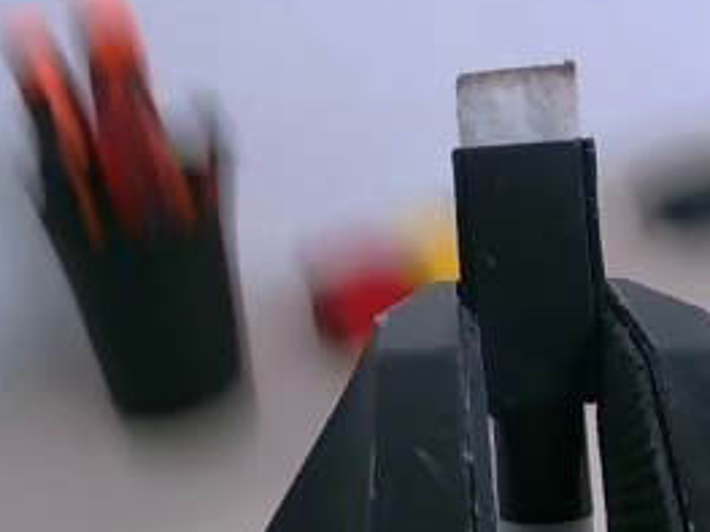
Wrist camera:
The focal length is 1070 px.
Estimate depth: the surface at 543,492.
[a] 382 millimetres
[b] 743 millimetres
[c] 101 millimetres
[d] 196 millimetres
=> c
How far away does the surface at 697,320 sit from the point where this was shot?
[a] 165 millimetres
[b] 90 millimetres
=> b
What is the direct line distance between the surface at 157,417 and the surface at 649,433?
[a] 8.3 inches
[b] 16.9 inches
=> b
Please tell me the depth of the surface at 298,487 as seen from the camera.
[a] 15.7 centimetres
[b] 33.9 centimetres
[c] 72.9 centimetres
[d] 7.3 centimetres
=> d
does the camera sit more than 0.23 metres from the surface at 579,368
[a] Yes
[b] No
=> b
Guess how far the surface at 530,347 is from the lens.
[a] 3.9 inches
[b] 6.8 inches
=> a
